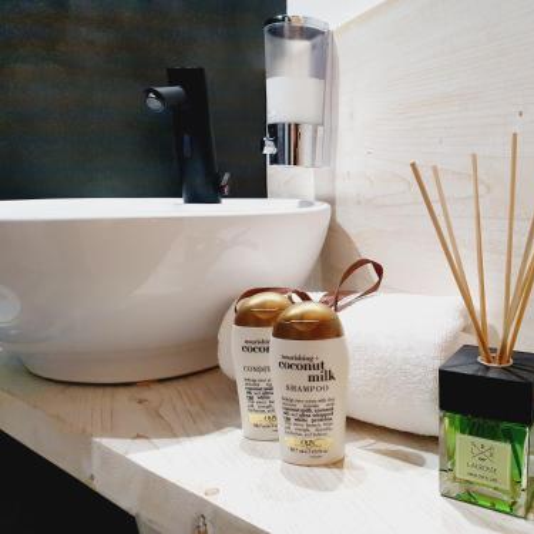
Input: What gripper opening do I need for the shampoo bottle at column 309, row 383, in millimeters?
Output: 53 mm
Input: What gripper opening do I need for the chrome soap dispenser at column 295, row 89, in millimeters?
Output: 67 mm
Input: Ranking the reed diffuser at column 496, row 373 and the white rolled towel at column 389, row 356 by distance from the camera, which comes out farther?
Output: the white rolled towel
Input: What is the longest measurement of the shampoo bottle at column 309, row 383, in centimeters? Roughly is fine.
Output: 12 cm
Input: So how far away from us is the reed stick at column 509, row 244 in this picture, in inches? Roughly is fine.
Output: 24 in
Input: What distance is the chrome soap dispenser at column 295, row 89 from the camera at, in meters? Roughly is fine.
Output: 0.96 m
